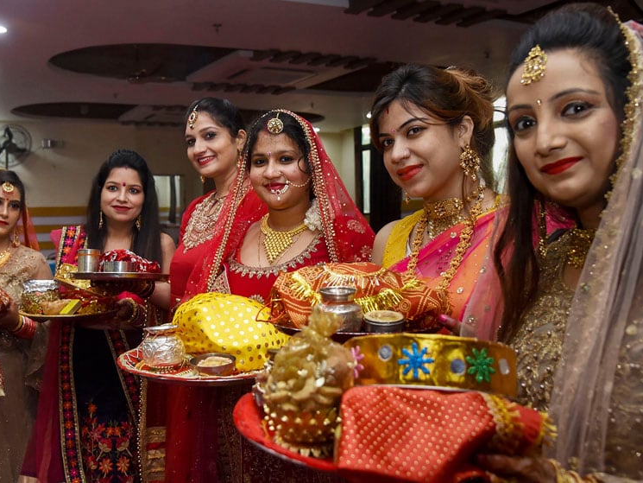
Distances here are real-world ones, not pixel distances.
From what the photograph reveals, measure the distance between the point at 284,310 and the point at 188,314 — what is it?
16.0 inches

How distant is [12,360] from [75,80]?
6.12 m

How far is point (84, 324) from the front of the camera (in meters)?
3.19

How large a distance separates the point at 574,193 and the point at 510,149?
9.9 inches

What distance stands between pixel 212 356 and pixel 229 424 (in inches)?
24.1

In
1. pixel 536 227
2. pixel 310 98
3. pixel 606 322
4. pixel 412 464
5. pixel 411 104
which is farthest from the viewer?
pixel 310 98

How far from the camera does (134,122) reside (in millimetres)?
11705

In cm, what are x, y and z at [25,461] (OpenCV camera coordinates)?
(-148, 110, 330)

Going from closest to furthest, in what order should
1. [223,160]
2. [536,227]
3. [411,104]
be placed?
[536,227], [411,104], [223,160]

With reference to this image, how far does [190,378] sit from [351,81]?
8.20 m

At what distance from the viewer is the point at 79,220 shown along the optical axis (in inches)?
467

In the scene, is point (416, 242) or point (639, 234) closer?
point (639, 234)

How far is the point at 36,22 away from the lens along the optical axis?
6.17 meters

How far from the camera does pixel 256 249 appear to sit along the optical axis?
2.61 meters

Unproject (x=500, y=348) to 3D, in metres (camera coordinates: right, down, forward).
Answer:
(0.30, 0.18, 1.13)

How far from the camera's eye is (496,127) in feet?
7.40

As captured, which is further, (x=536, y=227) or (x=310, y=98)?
(x=310, y=98)

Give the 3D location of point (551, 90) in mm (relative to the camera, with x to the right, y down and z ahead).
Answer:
(431, -282, 1242)

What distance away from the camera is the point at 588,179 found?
123cm

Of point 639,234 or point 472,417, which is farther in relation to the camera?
point 639,234

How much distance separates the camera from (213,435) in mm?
2492

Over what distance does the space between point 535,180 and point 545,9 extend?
5.04 meters

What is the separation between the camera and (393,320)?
1481mm
